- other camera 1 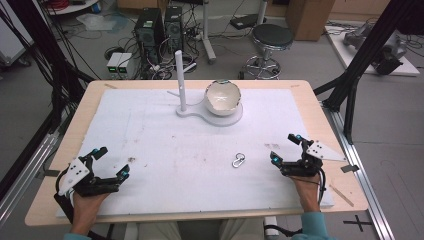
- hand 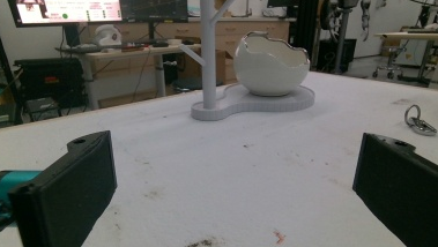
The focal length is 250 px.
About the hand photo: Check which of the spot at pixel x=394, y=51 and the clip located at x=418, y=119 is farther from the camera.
the spot at pixel x=394, y=51
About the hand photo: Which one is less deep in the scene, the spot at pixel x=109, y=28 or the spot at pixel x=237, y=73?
the spot at pixel x=237, y=73
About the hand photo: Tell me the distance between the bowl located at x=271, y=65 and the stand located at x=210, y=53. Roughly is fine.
10 cm
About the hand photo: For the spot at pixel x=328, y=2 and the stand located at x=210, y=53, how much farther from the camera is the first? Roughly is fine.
284 cm
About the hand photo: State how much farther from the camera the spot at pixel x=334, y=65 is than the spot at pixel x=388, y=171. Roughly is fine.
368 cm
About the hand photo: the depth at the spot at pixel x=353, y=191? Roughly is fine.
22 cm
